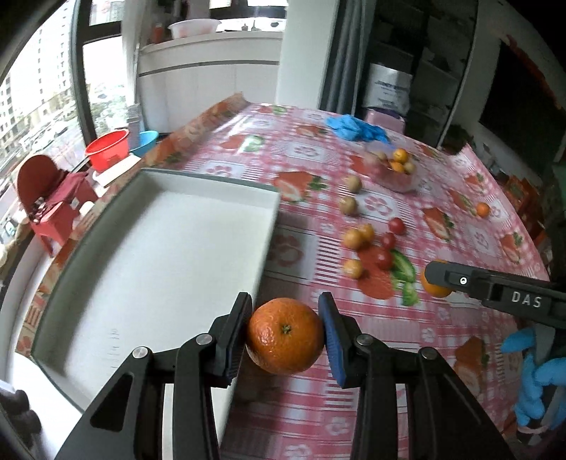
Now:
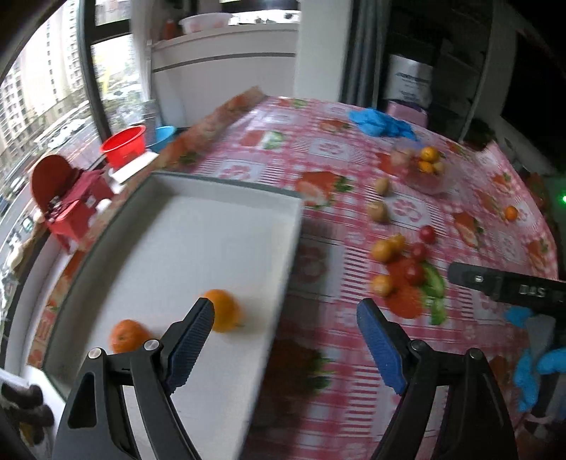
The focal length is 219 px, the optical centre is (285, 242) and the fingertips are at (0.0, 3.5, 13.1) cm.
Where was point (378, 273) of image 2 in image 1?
[349, 259]
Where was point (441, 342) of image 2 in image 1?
[414, 321]
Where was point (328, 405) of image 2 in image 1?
[310, 378]
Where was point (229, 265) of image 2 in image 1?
[211, 253]
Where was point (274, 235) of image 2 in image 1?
[253, 226]
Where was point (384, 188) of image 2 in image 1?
[356, 186]
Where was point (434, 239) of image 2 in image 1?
[404, 230]
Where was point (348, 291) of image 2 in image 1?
[322, 274]
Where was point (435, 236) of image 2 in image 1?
[405, 228]
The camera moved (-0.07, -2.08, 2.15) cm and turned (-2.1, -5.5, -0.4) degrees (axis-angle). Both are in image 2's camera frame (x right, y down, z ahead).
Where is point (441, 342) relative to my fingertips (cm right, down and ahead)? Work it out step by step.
In image 1: (414, 321)
Lens distortion: too large to triangulate
Depth ≈ 16.2 cm
Right of the camera ≈ 15.7 cm
Down from the camera ≈ 10.1 cm
Offset = (right, down, depth) - fingertips = (15.7, 10.1, 16.2) - (0.0, 3.5, 13.1) = (15.7, 6.6, 3.1) cm
Between the fingers? no
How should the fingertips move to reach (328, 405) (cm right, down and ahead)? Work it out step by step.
In image 1: (310, 378)
Lens distortion: too large to triangulate
Depth ≈ 13.6 cm
Right of the camera ≈ 3.4 cm
Down from the camera ≈ 13.0 cm
Offset = (right, down, depth) - fingertips = (3.4, 13.0, 13.6) - (0.0, 3.5, 13.1) = (3.4, 9.5, 0.5) cm
Between the fingers? no
